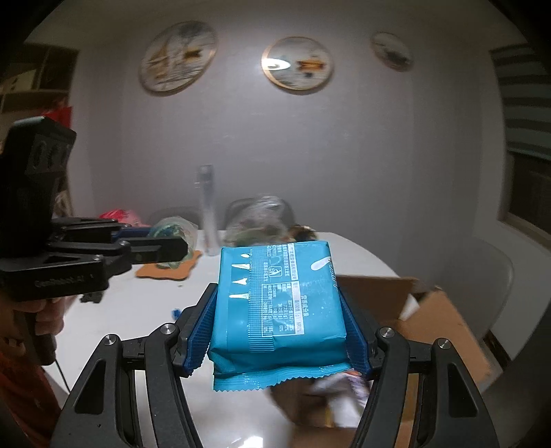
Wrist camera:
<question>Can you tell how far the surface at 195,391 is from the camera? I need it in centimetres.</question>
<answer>approx. 24.3 cm</answer>
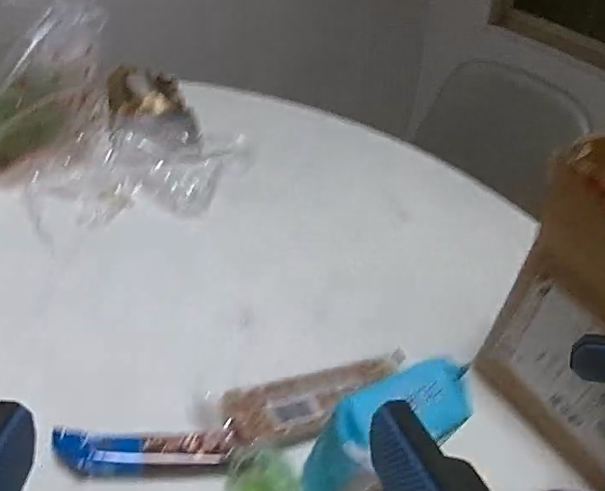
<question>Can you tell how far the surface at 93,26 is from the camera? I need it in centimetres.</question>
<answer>approx. 46.7 cm</answer>
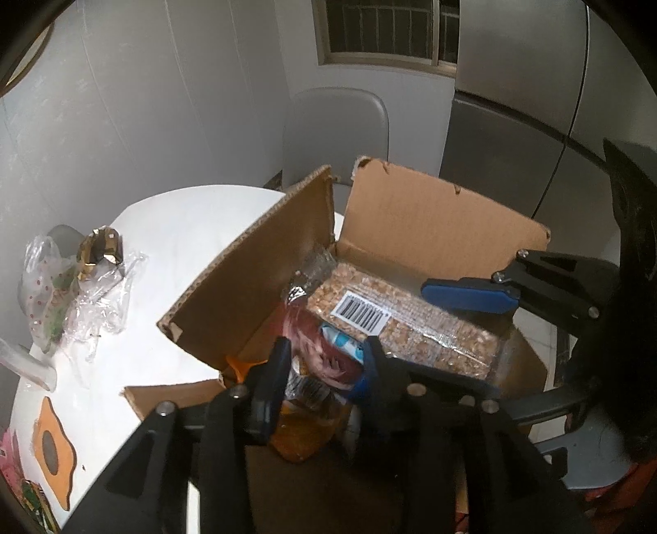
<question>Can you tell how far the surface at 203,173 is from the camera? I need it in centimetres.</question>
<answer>approx. 115.1 cm</answer>
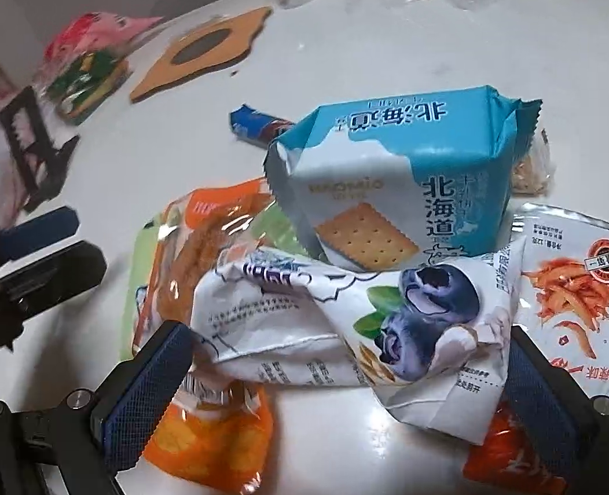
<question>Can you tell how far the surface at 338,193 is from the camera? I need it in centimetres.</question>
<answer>approx. 11.6 cm</answer>
